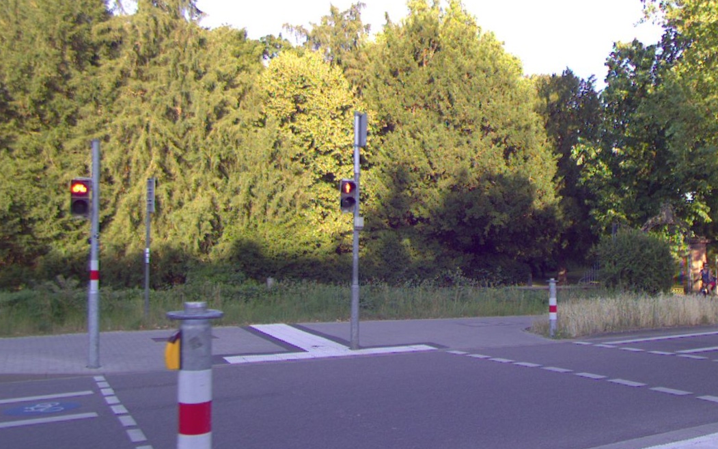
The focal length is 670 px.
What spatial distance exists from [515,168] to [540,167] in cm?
286

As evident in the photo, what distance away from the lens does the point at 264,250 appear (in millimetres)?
31057

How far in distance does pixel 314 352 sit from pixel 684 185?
1416 inches

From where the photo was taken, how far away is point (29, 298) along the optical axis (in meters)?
15.5

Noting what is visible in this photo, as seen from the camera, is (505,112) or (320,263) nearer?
(320,263)

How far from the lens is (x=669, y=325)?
15.1m

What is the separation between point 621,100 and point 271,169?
25394 mm

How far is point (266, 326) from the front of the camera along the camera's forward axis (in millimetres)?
15276

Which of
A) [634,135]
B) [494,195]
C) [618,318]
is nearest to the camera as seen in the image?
[618,318]

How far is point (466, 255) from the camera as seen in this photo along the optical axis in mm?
39290

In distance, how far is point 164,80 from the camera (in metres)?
34.1

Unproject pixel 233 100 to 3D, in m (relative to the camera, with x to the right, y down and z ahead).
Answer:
(-5.92, -5.67, 32.89)

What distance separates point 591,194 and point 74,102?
38.1 m

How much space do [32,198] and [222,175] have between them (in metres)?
8.16

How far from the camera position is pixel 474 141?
1347 inches

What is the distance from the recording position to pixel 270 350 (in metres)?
11.8

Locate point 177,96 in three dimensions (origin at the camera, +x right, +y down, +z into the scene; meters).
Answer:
(-8.83, -6.09, 34.28)

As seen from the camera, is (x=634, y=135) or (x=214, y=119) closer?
(x=214, y=119)

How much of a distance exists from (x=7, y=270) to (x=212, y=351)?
22660mm

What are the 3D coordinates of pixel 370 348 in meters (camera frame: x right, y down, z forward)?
(0.23, 2.13, 12.07)

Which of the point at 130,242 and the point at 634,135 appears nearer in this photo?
the point at 130,242

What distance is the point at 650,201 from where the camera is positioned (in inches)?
1661

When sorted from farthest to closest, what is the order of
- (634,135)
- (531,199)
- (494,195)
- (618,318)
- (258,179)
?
(634,135) → (531,199) → (494,195) → (258,179) → (618,318)
